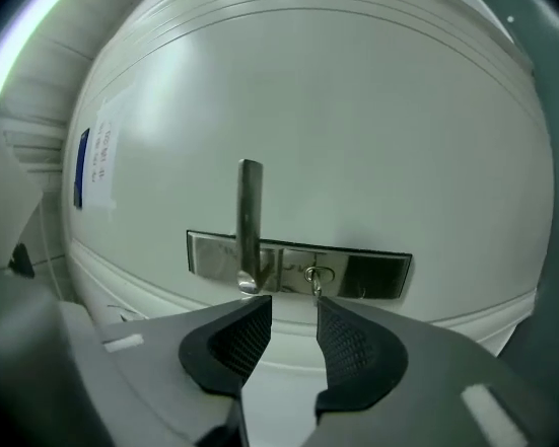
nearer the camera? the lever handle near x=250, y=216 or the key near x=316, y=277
the lever handle
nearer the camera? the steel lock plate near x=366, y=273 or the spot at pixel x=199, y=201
the steel lock plate near x=366, y=273
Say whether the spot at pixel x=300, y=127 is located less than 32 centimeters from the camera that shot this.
yes
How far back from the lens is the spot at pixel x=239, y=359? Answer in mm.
65 millimeters
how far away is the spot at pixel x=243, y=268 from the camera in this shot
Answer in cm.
16.0 centimeters
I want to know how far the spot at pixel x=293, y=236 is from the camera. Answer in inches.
7.4 inches
